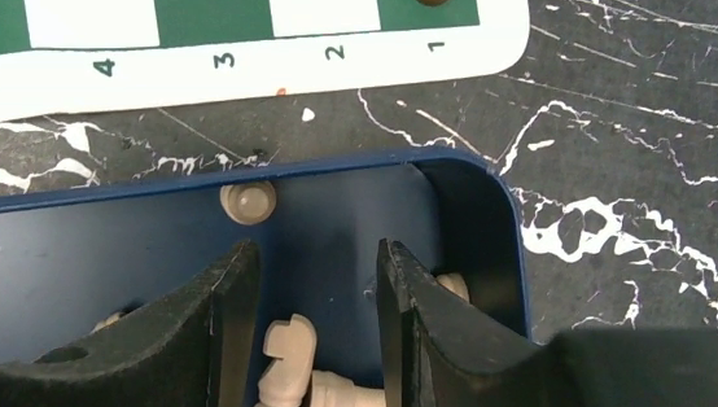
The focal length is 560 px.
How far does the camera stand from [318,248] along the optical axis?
0.192m

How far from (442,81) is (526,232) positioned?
0.214 ft

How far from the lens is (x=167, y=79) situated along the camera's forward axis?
0.177m

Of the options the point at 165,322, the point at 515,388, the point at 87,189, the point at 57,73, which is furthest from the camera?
the point at 57,73

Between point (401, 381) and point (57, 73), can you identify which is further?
point (57, 73)

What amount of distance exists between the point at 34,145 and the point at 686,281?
0.248 meters

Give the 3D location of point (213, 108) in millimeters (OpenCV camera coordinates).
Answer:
(-48, -31, 183)

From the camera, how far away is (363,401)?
7.30 inches

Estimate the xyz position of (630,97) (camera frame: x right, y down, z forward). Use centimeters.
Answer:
(10.7, -4.2, 22.2)

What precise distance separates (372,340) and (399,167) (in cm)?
6.1

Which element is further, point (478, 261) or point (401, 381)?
point (478, 261)

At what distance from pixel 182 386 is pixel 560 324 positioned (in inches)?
6.89

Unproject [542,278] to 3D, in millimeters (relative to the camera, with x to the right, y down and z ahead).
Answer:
(70, 28, 216)

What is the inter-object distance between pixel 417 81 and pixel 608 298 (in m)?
0.114

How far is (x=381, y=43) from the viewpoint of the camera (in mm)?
194

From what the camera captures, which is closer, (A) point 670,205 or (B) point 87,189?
(B) point 87,189

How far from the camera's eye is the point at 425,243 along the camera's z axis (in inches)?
7.89

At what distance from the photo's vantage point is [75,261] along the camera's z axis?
0.569 feet

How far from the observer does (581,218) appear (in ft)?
0.719

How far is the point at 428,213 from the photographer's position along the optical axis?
0.200 meters

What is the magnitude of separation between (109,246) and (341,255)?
0.247ft

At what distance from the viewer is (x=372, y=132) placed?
19.7cm

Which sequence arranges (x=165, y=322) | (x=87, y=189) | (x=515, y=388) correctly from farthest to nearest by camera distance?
(x=87, y=189), (x=165, y=322), (x=515, y=388)
